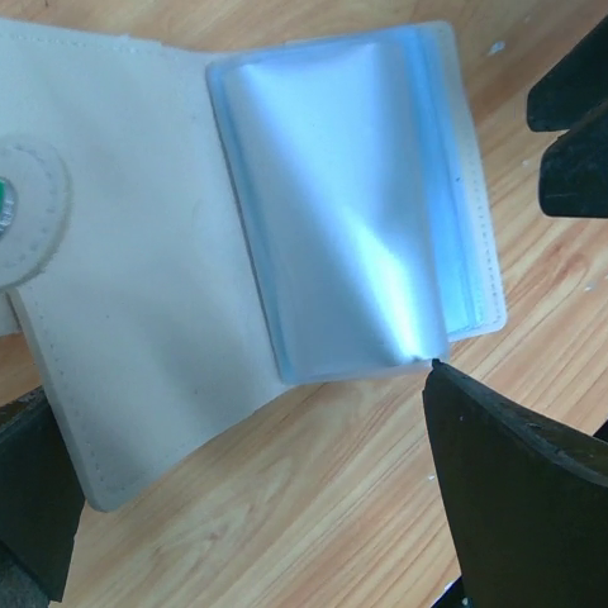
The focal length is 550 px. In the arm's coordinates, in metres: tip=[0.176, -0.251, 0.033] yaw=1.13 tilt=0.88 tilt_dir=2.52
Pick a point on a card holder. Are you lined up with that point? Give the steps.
Card holder: pixel (204, 284)
Going straight down, the gripper lands at: (259, 367)
Offset right in the picture ≈ -0.016 m
Offset up in the picture ≈ 0.023 m
Picture right, in the arm's axes = (cos(yaw), sin(yaw)) = (cos(1.13), sin(1.13)) = (0.427, 0.904)
Picture up, in the arm's axes = (-sin(yaw), cos(yaw)) = (-0.904, 0.427)
Move = offset right × picture right + offset up × picture up = -0.016 × (0.427, 0.904) + 0.023 × (-0.904, 0.427) = (-0.028, -0.005) m
Target = tip + move = (0.176, -0.251) + (-0.028, -0.005) = (0.148, -0.256) m
Distance to move = √((-0.028)² + (-0.005)²) = 0.028 m
Lined up (within 0.02 m)? 0.028 ≥ 0.02, so no
